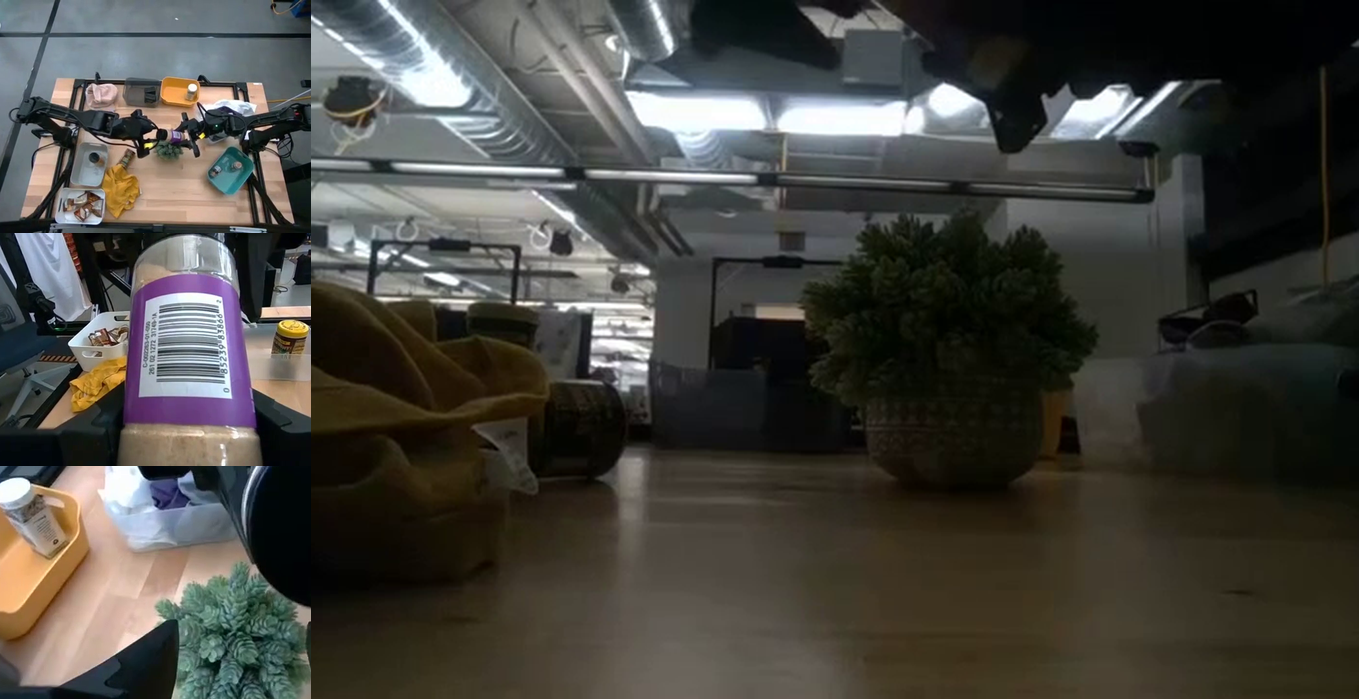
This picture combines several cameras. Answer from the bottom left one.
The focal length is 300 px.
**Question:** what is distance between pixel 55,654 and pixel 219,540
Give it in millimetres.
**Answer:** 268 millimetres

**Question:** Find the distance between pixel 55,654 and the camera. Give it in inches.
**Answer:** 15.3 inches

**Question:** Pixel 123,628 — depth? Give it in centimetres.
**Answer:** 39.0 centimetres

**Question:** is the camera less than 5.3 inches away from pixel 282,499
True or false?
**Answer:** True

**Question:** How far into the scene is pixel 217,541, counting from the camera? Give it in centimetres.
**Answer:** 44.0 centimetres

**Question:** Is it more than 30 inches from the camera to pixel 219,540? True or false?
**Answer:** False

